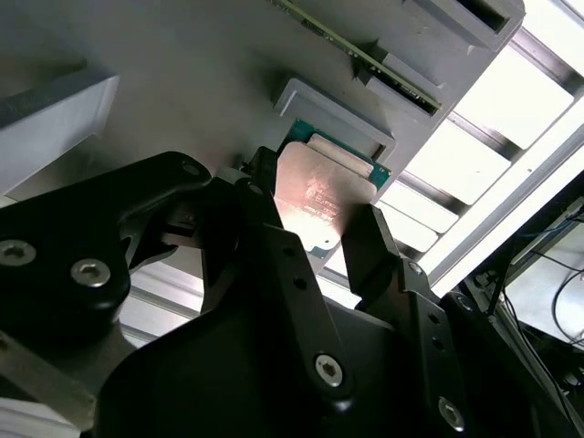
Depth reading at point (x=57, y=218)? I need it in centimeters. Round it.
=> 7 cm
How far is point (x=309, y=50) from me, looking through this camera? I need it in centimeters. Round it.
=> 16 cm
Which is nearer to us in this shot, point (x=151, y=256) or point (x=84, y=34)?
=> point (x=151, y=256)
Which object has the greater depth, point (x=538, y=186) or point (x=517, y=345)?
=> point (x=517, y=345)
How far do you reckon point (x=517, y=345) is from point (x=84, y=34)? I need it in centimeters. Round it.
=> 120 cm
